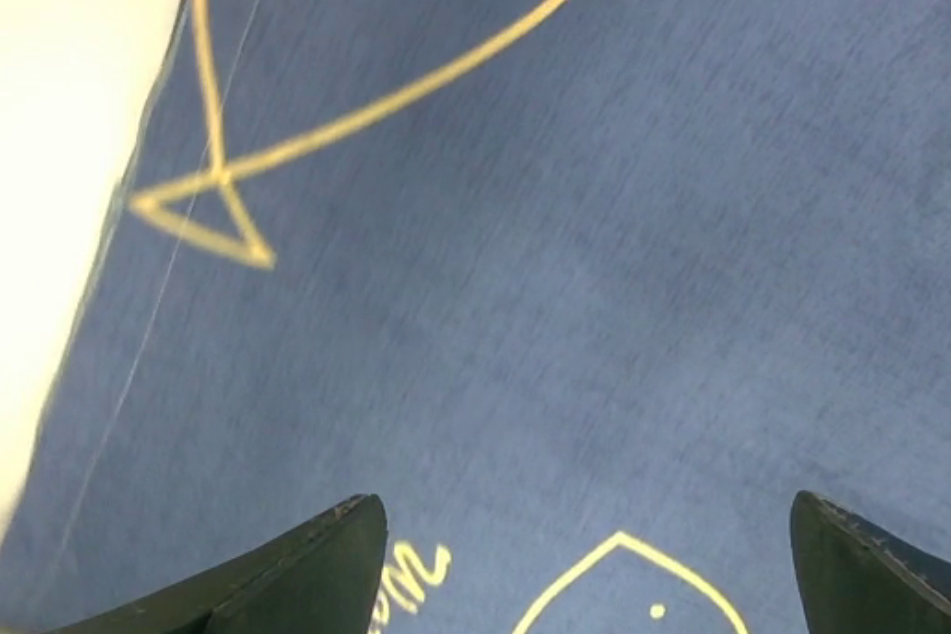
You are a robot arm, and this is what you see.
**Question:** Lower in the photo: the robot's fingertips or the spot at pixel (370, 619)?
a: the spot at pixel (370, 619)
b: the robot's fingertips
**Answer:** a: the spot at pixel (370, 619)

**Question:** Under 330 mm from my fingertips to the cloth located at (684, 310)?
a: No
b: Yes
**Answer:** b: Yes

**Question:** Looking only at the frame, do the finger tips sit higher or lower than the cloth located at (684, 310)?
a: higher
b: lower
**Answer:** b: lower

